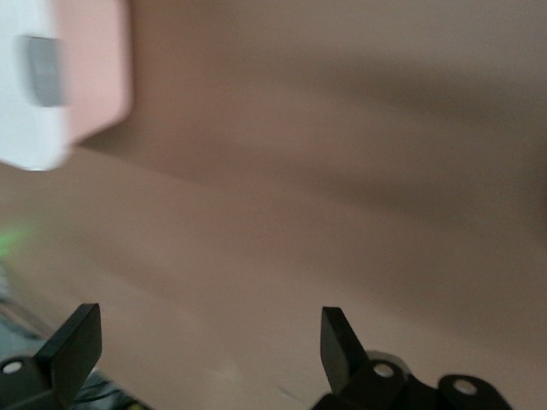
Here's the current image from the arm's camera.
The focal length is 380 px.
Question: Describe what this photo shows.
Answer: A mostly bare, brownish surface fills the view, with soft blurry shadows across it. A white and pinkish object with a grey patch is partly visible at the upper left, and two black gripper fingers reach in from the bottom. There is also a faint green glow at the left edge and some dark, cable-like shapes at the lower left.

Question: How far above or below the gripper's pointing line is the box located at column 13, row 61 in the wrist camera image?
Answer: up by 15.0 centimetres

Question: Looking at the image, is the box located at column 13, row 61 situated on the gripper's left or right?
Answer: left

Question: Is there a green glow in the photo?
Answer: Yes, at the left edge.

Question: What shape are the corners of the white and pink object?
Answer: Rounded

